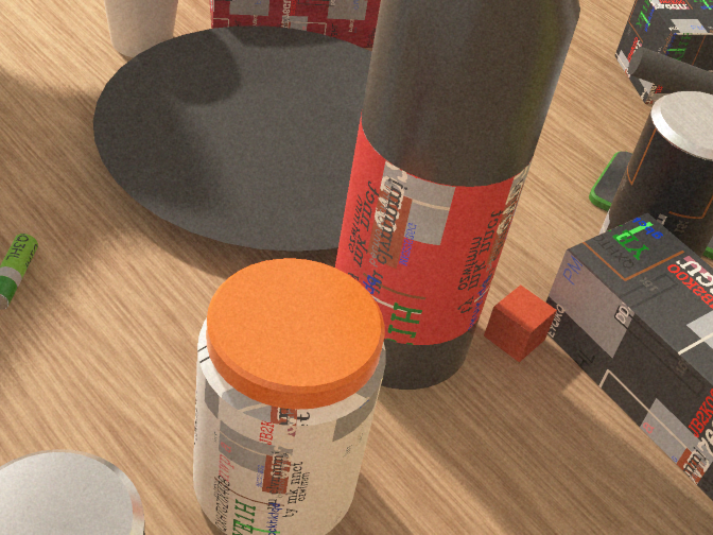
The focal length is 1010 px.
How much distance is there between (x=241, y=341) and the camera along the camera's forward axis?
42.4 cm

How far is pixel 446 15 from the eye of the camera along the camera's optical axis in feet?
1.367

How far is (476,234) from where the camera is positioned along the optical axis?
49.9cm

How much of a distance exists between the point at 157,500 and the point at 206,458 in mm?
59

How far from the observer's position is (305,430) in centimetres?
42.5

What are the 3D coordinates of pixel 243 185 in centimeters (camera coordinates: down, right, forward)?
(-5.5, -7.6, 68.0)

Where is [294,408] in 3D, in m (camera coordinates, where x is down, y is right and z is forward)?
(0.058, -0.026, 0.418)

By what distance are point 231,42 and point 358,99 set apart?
108 mm

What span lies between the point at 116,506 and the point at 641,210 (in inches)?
15.14

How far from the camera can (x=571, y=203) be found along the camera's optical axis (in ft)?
2.361

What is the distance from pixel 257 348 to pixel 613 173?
0.403 metres

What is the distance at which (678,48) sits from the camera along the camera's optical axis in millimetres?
785

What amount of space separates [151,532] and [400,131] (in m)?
0.230

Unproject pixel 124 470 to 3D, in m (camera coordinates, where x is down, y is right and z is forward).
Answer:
(0.104, -0.119, 0.520)

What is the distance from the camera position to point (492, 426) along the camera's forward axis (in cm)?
57.1

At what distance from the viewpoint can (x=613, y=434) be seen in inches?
22.77

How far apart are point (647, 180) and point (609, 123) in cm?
19.7

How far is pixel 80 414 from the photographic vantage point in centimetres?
54.0
